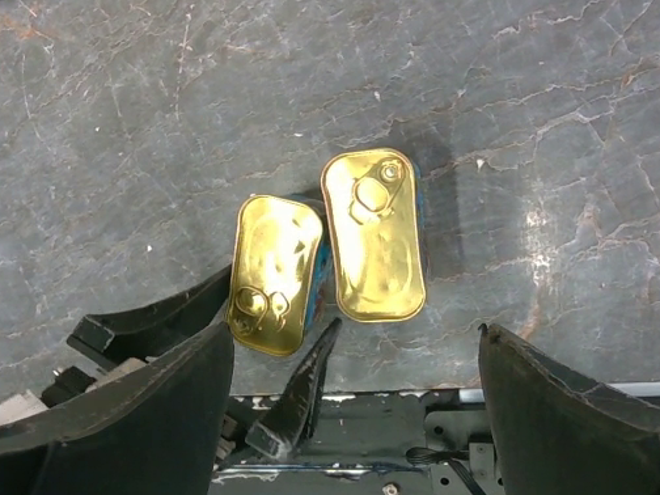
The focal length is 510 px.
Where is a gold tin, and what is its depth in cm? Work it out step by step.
Position in the image: (369, 187)
Endpoints: (365, 151), (388, 321)
Span in pixels = sqrt((388 - 365)^2 + (321 - 151)^2) = 172 px
True span ≈ 10.1 cm
Depth = focal length * true span / span in pixels = 510 * 10.1 / 172 = 29.9 cm
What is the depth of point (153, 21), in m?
0.356
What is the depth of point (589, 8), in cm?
29.3
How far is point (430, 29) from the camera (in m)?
0.316
